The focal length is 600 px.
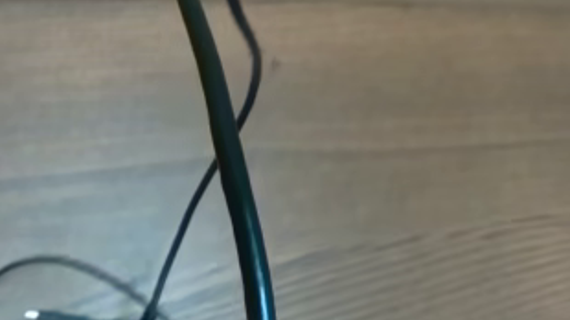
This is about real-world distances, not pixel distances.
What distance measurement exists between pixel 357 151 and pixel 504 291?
203 mm

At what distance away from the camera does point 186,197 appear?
50.7cm

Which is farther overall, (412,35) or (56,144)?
(412,35)

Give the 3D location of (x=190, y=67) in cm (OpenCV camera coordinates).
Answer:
(-8.7, -8.4, 55.3)

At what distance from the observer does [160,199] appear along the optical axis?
49.8 centimetres

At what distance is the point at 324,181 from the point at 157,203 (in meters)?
0.16

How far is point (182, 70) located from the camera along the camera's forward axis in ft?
1.80

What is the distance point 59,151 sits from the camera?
1.584ft

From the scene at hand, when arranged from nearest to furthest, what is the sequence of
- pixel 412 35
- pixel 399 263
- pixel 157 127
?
pixel 157 127 → pixel 399 263 → pixel 412 35

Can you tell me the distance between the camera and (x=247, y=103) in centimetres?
55.6

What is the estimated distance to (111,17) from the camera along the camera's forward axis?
0.54m

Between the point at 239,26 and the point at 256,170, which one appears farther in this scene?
the point at 239,26

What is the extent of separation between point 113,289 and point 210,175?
0.418 feet

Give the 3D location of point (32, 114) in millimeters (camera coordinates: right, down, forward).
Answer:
(-205, -36, 486)

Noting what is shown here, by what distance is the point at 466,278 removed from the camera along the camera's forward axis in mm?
578

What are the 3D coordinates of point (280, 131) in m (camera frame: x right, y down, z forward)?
(-0.005, -0.026, 0.562)

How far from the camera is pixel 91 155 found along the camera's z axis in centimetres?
49.1

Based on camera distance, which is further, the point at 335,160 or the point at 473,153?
the point at 473,153

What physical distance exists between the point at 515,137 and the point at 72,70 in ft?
1.53

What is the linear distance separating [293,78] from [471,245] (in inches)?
9.56

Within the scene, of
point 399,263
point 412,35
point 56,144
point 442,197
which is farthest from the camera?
point 412,35

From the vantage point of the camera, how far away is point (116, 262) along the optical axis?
467mm

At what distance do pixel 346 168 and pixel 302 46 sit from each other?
5.18 inches
